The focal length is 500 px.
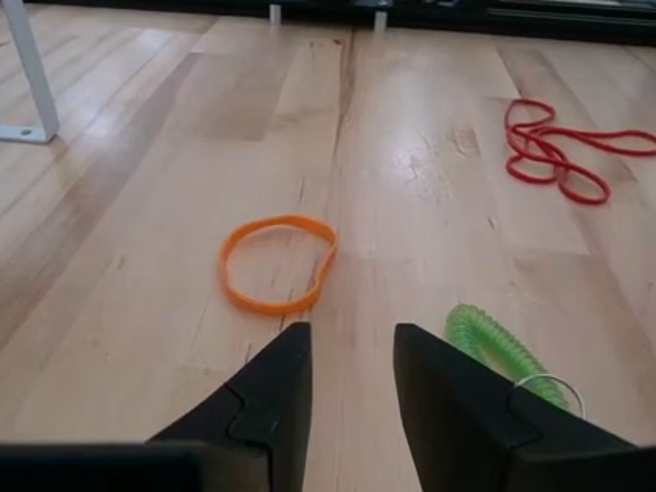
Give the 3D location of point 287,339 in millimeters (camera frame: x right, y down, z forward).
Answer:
(-8, 18, 96)

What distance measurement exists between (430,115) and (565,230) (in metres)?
0.14

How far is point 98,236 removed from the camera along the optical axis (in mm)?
238

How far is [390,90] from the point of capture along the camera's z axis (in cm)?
39.6

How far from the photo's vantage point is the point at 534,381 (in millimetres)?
184

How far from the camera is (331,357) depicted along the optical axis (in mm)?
191

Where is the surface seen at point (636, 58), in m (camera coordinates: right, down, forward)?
(0.293, -0.178, 0.490)

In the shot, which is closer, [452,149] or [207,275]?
[207,275]

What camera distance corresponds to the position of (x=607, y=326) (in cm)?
21.2

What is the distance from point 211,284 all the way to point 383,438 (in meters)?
0.10

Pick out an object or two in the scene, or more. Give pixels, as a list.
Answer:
- green coiled band [500,343]
- orange rubber band [276,261]

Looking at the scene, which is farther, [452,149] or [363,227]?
[452,149]

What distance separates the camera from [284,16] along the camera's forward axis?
523 mm

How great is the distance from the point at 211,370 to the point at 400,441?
0.236 ft

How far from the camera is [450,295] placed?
22.1 cm

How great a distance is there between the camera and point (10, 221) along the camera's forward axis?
0.24 metres

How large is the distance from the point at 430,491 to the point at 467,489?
0.02 meters

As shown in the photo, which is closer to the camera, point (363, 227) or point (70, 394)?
point (70, 394)
